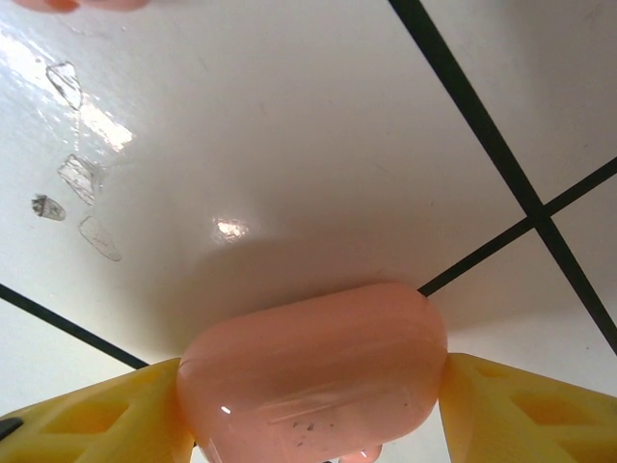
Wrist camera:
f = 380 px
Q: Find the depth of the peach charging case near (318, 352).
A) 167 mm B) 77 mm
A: B)
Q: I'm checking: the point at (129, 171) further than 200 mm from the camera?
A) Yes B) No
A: B)
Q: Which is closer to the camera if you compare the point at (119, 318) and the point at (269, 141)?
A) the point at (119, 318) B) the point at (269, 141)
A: B)
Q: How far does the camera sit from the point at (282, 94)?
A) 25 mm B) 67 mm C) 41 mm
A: B)
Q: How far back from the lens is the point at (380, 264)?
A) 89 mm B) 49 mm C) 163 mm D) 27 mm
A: A)
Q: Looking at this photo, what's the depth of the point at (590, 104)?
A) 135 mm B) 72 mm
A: B)
